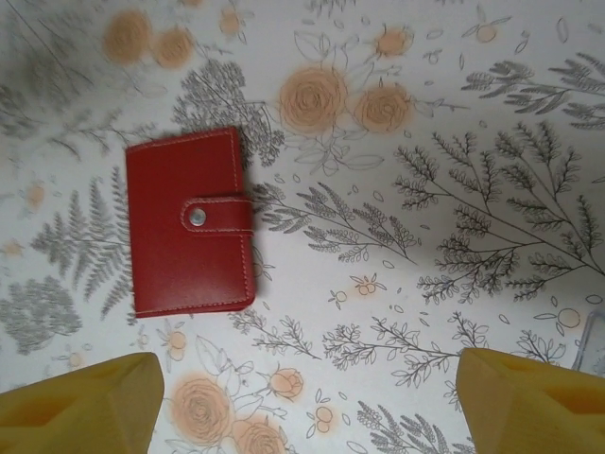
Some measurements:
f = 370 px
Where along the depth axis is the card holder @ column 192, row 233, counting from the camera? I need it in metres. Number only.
0.210
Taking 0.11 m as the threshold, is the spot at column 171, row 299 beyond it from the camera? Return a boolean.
true
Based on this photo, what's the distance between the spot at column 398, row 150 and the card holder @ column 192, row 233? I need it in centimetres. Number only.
12.3
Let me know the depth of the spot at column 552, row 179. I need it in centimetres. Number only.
17.8
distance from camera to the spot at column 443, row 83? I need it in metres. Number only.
0.195
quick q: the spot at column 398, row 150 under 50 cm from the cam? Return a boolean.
true
